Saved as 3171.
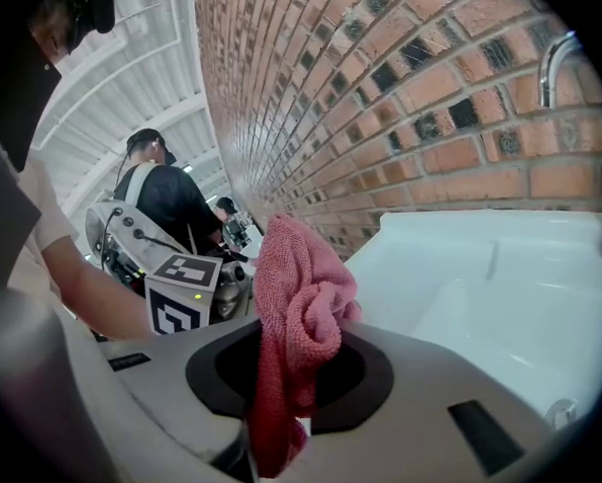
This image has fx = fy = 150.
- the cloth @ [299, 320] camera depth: 8 cm
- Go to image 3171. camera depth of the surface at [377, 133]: 28 cm
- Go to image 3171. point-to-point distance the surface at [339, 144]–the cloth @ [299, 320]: 47 cm
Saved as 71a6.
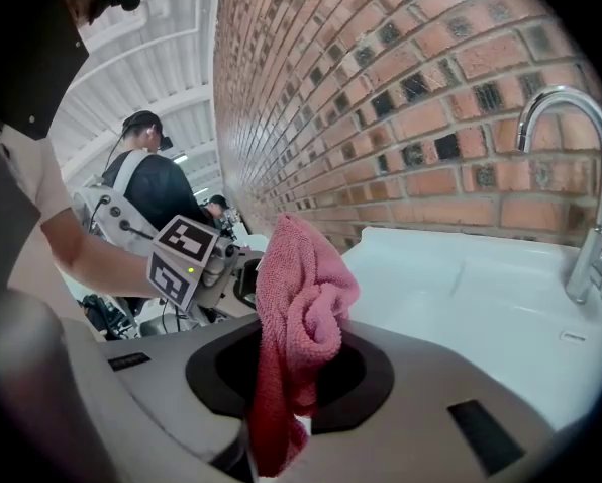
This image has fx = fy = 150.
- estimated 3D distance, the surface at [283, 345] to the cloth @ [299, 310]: 2 cm
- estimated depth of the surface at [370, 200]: 41 cm
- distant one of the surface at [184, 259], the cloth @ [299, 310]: The surface at [184, 259]
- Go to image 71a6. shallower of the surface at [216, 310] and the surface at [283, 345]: The surface at [283, 345]
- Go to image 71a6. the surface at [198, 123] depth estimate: 197 cm
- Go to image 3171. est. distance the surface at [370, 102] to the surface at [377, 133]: 7 cm
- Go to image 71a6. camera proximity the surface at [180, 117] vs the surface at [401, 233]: The surface at [401, 233]
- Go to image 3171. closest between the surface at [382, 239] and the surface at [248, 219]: The surface at [382, 239]
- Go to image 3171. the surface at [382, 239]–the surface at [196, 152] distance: 375 cm
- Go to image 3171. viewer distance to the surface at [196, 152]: 254 cm
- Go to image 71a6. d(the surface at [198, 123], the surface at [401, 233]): 337 cm
